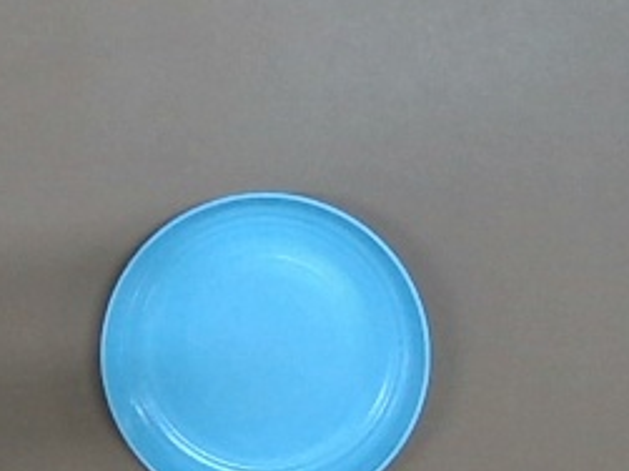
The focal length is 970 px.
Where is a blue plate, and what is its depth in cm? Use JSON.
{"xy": [264, 344], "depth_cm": 59.7}
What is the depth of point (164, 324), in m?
0.597
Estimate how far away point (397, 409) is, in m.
0.586
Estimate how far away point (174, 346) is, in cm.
59.8
